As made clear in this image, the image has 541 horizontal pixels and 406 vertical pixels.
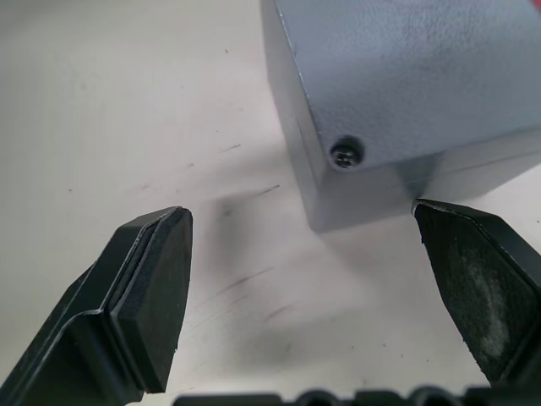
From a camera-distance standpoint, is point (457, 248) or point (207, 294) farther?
point (207, 294)

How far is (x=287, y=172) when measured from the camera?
0.130m

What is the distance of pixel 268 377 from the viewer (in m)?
0.105

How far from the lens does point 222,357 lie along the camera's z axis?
107 mm

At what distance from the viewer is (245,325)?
0.110m

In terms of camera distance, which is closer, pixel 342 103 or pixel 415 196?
pixel 342 103

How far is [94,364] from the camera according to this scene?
0.194ft

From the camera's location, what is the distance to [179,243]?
0.084 meters

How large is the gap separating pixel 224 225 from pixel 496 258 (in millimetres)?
85

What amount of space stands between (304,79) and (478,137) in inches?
1.53

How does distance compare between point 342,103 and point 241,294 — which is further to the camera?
point 241,294

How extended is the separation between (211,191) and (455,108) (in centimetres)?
8.7

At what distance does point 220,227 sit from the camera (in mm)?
123

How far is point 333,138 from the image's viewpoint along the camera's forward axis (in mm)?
69

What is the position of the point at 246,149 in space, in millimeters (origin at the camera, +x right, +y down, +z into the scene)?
(-10, -20, 134)

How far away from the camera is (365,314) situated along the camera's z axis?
10.8 centimetres

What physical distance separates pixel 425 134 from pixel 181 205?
89 mm

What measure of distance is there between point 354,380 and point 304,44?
0.321 ft

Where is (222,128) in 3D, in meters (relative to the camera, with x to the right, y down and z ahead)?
(-0.020, -0.030, 0.138)

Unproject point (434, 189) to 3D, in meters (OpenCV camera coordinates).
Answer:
(0.050, -0.003, 0.100)
